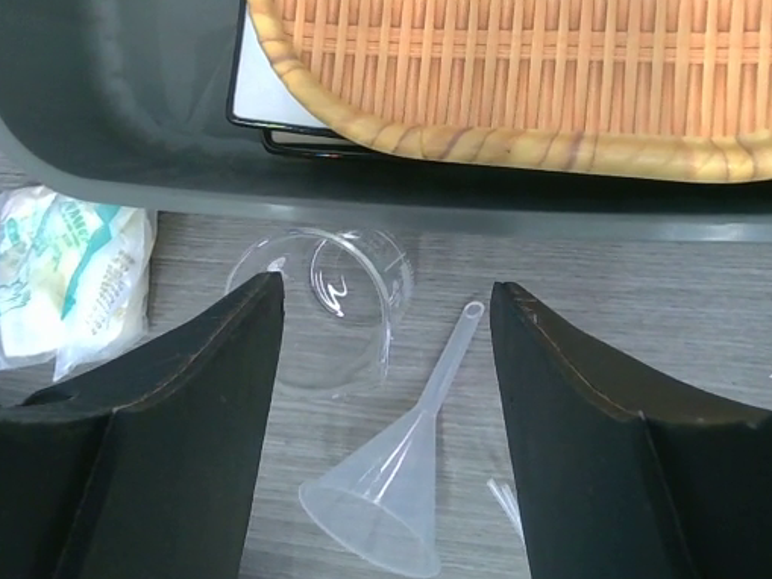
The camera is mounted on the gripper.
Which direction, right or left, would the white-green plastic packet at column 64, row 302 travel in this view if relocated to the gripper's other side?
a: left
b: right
b

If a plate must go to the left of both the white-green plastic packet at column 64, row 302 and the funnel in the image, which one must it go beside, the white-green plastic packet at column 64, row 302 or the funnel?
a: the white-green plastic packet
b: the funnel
a

